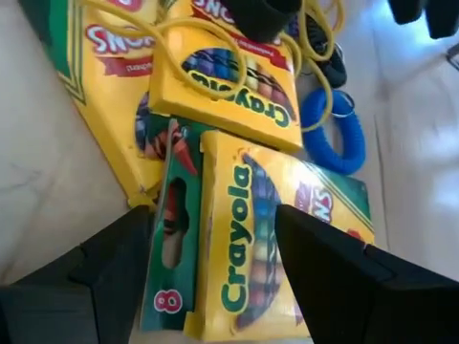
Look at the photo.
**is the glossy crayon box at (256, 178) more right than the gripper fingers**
yes

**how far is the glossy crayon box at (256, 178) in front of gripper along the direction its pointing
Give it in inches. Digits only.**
0.6

